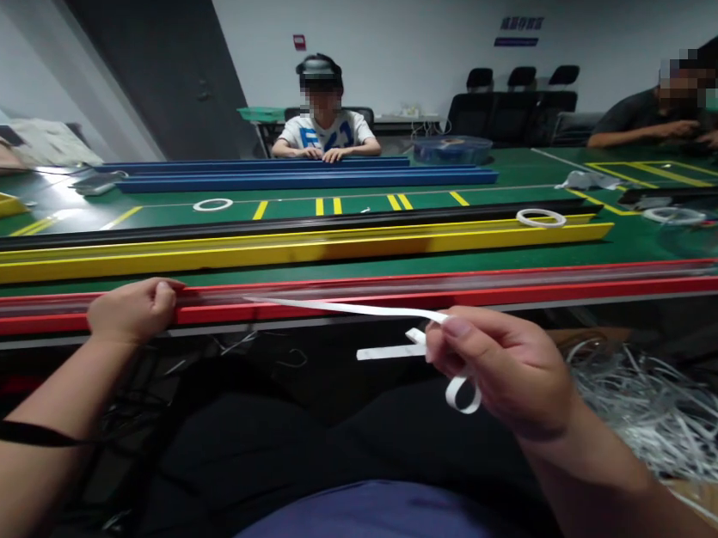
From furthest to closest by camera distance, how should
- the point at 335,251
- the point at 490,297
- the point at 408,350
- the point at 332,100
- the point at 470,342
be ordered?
the point at 332,100
the point at 335,251
the point at 490,297
the point at 408,350
the point at 470,342

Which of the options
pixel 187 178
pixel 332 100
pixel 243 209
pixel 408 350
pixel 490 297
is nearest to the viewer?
pixel 408 350

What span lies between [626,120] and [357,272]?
74.78 inches

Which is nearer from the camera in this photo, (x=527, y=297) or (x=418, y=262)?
(x=527, y=297)

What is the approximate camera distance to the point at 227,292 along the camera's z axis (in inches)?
17.85

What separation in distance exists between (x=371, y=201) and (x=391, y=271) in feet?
1.430

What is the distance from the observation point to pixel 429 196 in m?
0.853

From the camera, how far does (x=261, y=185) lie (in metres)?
0.972

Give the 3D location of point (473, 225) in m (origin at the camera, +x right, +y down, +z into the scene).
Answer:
(0.251, -0.126, 0.570)

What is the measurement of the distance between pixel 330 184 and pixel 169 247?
0.603 meters

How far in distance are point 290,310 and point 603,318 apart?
1.726 meters

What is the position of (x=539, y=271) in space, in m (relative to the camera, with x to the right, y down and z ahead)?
(0.311, 0.006, 0.446)

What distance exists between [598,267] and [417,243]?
1.065 ft

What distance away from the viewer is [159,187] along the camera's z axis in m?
0.960

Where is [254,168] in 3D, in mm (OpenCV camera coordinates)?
(-424, -547, 1110)

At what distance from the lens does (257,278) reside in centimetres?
52.0

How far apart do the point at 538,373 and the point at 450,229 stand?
0.471m

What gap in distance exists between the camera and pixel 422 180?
966mm

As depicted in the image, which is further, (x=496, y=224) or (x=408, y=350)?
(x=496, y=224)

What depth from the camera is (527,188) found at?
0.890m

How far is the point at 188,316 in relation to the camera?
16.12 inches

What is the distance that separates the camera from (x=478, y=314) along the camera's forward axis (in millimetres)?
159

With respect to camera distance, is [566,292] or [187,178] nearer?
[566,292]
